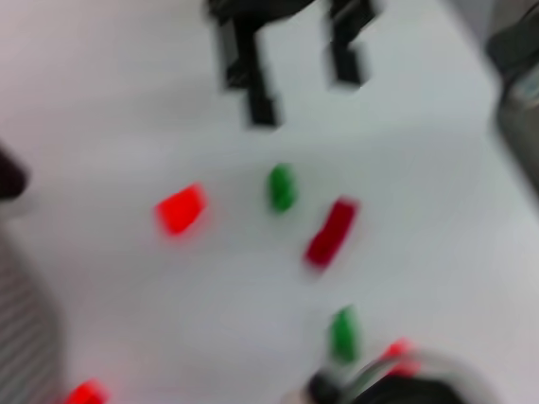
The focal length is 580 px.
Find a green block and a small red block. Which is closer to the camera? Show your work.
Green block: pixel (344, 350), depth: about 31.3 cm
Small red block: pixel (181, 210), depth: about 39.1 cm
Comparison: 31.3 < 39.1
Closer: green block
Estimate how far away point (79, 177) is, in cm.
44.0
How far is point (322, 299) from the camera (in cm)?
34.7
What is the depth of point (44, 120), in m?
0.490
